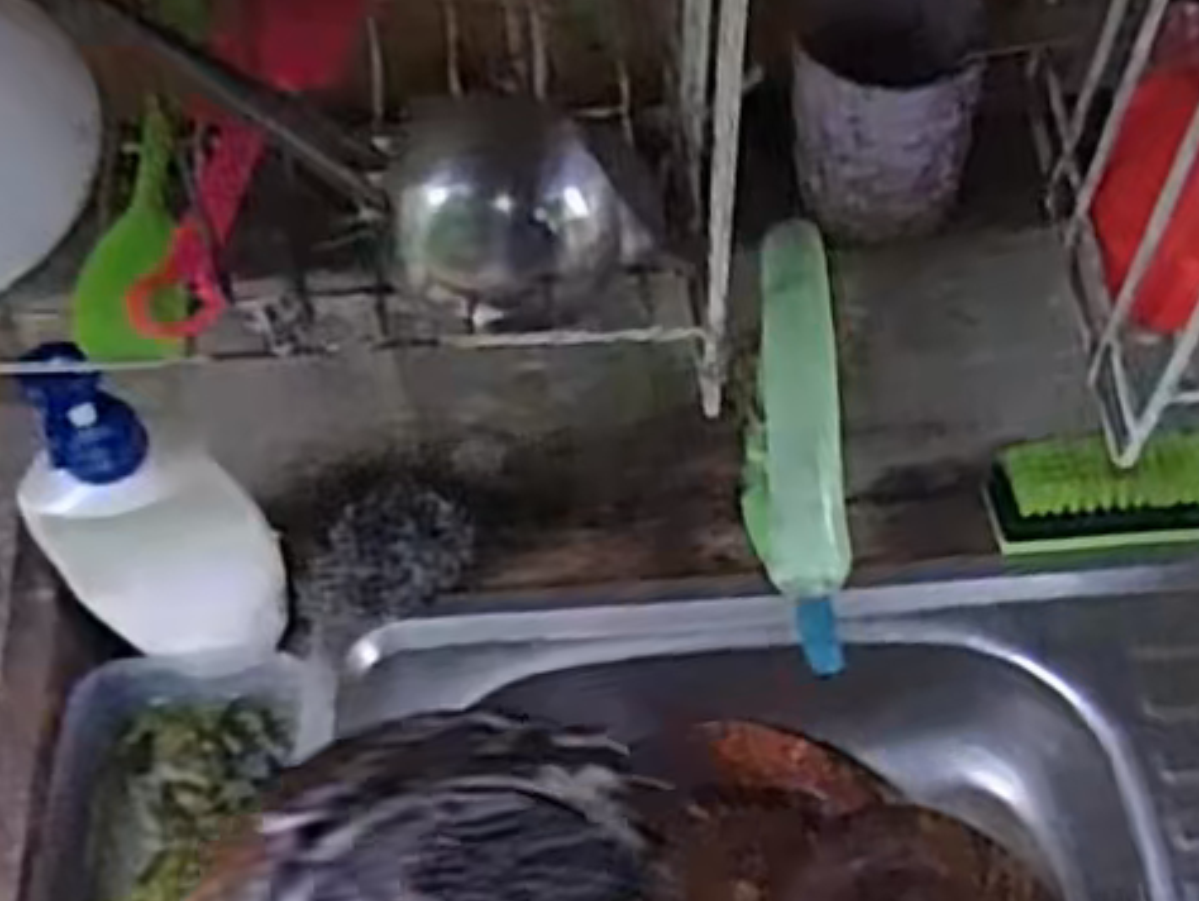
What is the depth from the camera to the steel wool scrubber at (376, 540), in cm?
78.2
